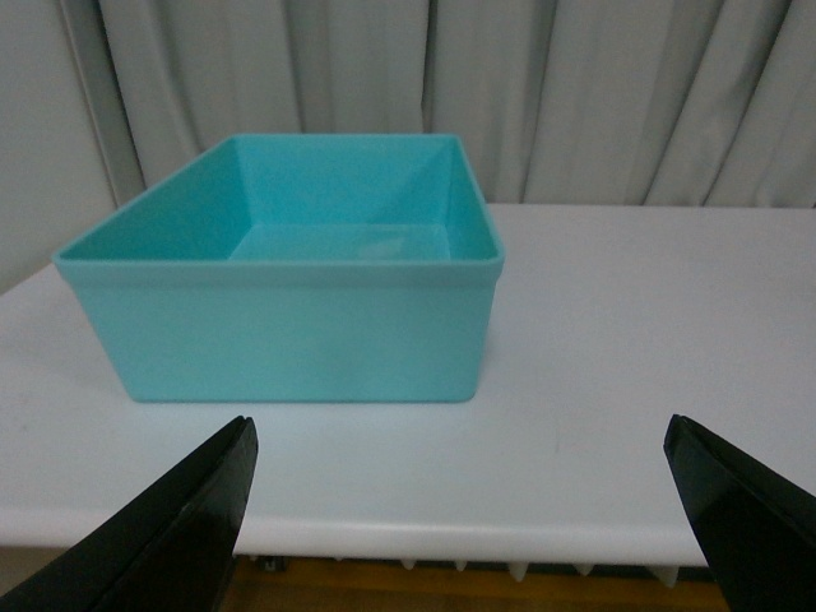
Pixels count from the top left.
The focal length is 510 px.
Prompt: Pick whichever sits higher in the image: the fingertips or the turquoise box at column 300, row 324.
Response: the turquoise box at column 300, row 324

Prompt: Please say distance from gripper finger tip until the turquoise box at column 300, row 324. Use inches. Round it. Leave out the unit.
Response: 8

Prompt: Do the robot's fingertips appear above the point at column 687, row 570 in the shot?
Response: yes

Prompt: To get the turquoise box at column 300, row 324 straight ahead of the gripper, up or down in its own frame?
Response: down

